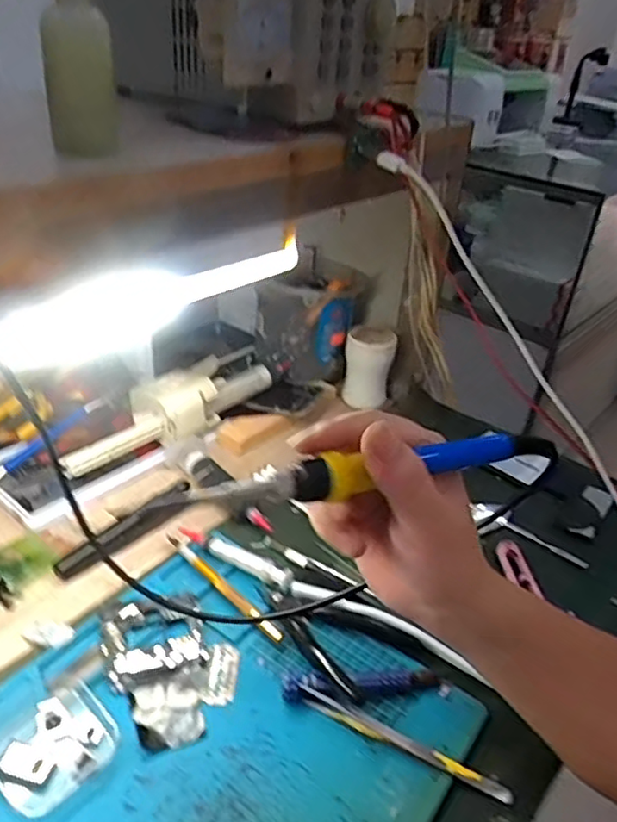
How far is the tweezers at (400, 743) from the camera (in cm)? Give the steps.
Edge pixels: (300, 688), (513, 801)
Physical size parallel to the image plane ~ 14.6 cm
Size in pixels = sqrt((513 - 300)**2 + (801 - 688)**2) = 241 px
Focal length ~ 630 px
Depth = focal length * physical size / size in pixels = 630 * 14.6 / 241 = 38.2 cm
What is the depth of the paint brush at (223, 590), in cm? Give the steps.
Edge pixels: (170, 535), (282, 641)
Physical size parallel to the image plane ~ 11.5 cm
Size in pixels = sqrt((282 - 170)**2 + (641 - 535)**2) = 154 px
Depth = focal length * physical size / size in pixels = 630 * 11.5 / 154 = 47.0 cm
